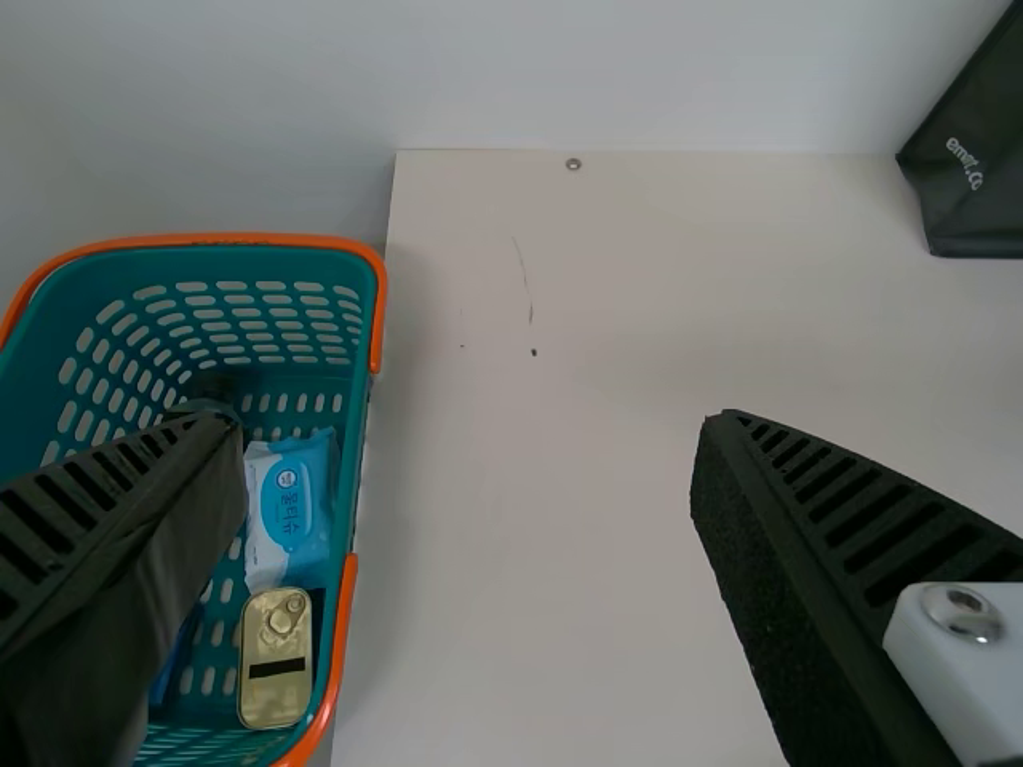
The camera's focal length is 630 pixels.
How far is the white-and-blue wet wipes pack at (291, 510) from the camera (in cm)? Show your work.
Real size ≈ 13.2 cm
Opposite edges: (291, 438), (291, 585)
Size in the image = 585 − 438 = 147 px
Distance = focal length × real size / size in the image = 630 × 13.2 / 147 = 56.6 cm
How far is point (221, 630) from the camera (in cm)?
53.6
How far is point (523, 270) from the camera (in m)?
0.539
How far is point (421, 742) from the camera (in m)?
0.380
